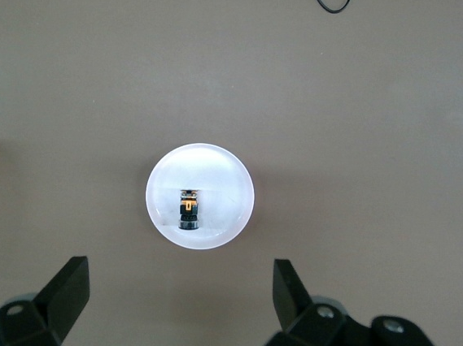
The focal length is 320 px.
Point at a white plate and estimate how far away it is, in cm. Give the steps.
Pixel: (207, 169)
Edges: (146, 196), (254, 196)
Span in the image = 254 - 146 = 108 px
True span ≈ 18.6 cm
Depth = focal length · true span / span in the image = 320 · 18.6 / 108 = 55.1 cm
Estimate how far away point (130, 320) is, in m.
0.58
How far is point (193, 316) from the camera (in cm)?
57.8
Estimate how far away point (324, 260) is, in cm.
56.1
